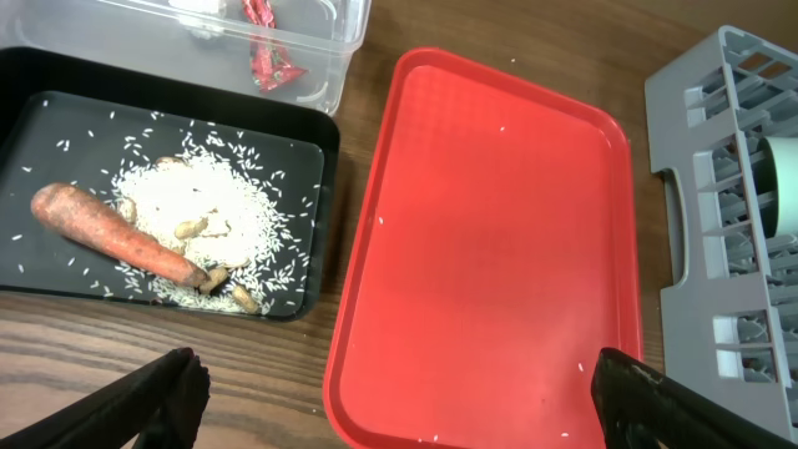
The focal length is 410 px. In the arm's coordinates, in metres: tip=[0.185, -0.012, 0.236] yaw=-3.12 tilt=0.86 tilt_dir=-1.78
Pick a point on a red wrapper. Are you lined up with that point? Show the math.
Red wrapper: pixel (269, 56)
Going straight down, the gripper lands at: (315, 377)
Offset right in the image ≈ -0.062 m
Offset up in the image ≈ 0.244 m
Image right, in the arm's axes = (cos(yaw), sin(yaw)) = (cos(-3.12), sin(-3.12)) = (-1.000, -0.022)
Image up, in the arm's axes = (-sin(yaw), cos(yaw)) = (0.022, -1.000)
Move = offset right * image right + offset up * image up = -0.062 * (-1.000, -0.022) + 0.244 * (0.022, -1.000) = (0.067, -0.243) m
Goal = tip + move = (0.185, -0.012) + (0.067, -0.243) = (0.252, -0.255) m
Distance to move = sqrt(0.067^2 + (-0.243)^2) = 0.252 m
Lined up (within 0.02 m)? 0.252 >= 0.02, so no
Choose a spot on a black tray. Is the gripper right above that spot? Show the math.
Black tray: pixel (51, 75)
Going straight down, the gripper lands at: (315, 377)
Offset right in the image ≈ -0.231 m
Offset up in the image ≈ 0.226 m
Image right, in the arm's axes = (cos(yaw), sin(yaw)) = (cos(-3.12), sin(-3.12)) = (-1.000, -0.022)
Image up, in the arm's axes = (-sin(yaw), cos(yaw)) = (0.022, -1.000)
Move = offset right * image right + offset up * image up = -0.231 * (-1.000, -0.022) + 0.226 * (0.022, -1.000) = (0.236, -0.221) m
Goal = tip + move = (0.185, -0.012) + (0.236, -0.221) = (0.421, -0.233) m
Distance to move = sqrt(0.236^2 + (-0.221)^2) = 0.323 m
Lined up (within 0.02 m)? 0.323 >= 0.02, so no
